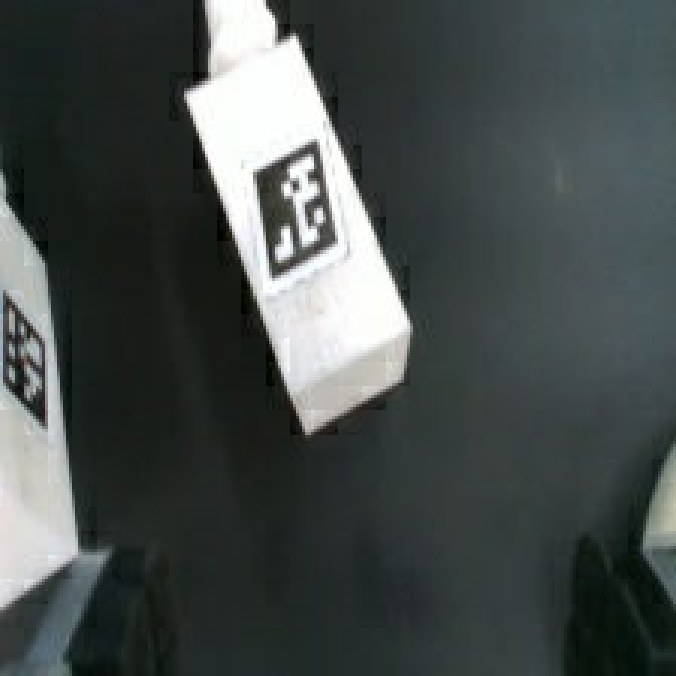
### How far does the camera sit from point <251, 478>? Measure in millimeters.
Around 160 mm.

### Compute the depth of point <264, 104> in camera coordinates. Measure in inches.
Roughly 5.7 in.

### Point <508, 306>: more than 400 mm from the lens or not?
No

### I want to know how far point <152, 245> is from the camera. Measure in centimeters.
It's roughly 17.5 cm from the lens.

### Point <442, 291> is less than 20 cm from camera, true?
Yes

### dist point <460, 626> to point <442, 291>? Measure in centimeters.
They're about 6.2 cm apart.

